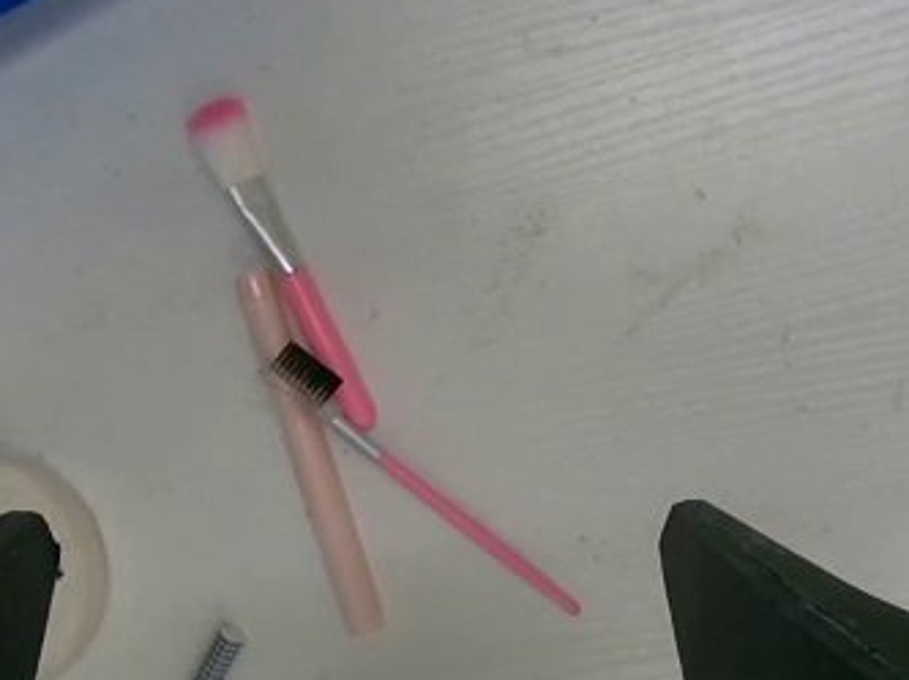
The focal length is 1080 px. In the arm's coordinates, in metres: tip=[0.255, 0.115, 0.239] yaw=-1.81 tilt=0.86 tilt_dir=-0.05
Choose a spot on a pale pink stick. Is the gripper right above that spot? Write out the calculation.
Pale pink stick: pixel (307, 435)
Going straight down, the gripper lands at: (520, 421)
Error right in the image ≈ -0.072 m
Error up in the image ≈ -0.004 m
Image right, in the arm's axes = (cos(yaw), sin(yaw)) = (cos(-1.81), sin(-1.81)) = (-0.237, -0.972)
Image up, in the arm's axes = (-sin(yaw), cos(yaw)) = (0.972, -0.237)
Move = error right * image right + error up * image up = -0.072 * (-0.237, -0.972) + (-0.004) * (0.972, -0.237) = (0.013, 0.071) m
New position = tip + move = (0.255, 0.115) + (0.013, 0.071) = (0.268, 0.186) m
Length of the move = sqrt(0.013^2 + 0.071^2) = 0.072 m
Lined up (within 0.02 m)? 0.072 >= 0.02, so no
